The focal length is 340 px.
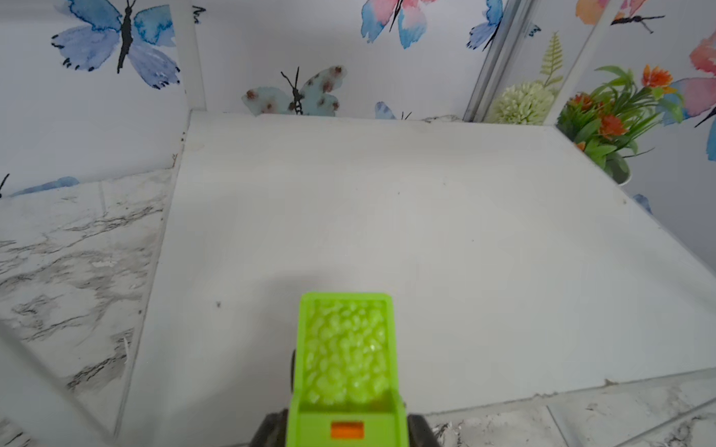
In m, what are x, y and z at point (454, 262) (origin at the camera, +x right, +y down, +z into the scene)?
(0.047, 0.018, 0.172)

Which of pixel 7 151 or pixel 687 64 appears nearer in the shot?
pixel 7 151

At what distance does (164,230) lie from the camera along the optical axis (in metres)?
0.150

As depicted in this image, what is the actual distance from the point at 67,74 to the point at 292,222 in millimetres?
321

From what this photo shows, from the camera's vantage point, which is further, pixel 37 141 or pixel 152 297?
pixel 37 141

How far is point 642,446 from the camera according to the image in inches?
11.80

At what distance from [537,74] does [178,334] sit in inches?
24.39

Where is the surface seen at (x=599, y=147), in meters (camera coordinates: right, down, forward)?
(0.237, -0.070, 0.356)

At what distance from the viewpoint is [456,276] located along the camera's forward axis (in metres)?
0.165

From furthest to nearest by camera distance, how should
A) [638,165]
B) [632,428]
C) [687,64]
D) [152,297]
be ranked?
1. [638,165]
2. [687,64]
3. [632,428]
4. [152,297]

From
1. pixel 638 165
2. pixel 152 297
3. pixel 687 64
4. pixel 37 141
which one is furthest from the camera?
pixel 638 165

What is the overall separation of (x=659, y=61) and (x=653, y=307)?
42.0 centimetres

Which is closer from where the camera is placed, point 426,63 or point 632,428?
point 632,428

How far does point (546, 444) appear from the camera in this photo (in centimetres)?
28.4

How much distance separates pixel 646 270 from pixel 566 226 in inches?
1.71

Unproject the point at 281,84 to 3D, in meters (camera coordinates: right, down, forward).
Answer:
(-0.100, -0.168, 0.443)

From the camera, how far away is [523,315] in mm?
157

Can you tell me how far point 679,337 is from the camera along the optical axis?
0.166m

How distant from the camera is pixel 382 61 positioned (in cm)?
50.5

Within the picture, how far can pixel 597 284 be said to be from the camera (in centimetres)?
18.1

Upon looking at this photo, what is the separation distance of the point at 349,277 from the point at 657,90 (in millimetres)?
347

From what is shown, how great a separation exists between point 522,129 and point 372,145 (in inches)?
5.59

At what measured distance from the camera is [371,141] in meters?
0.238
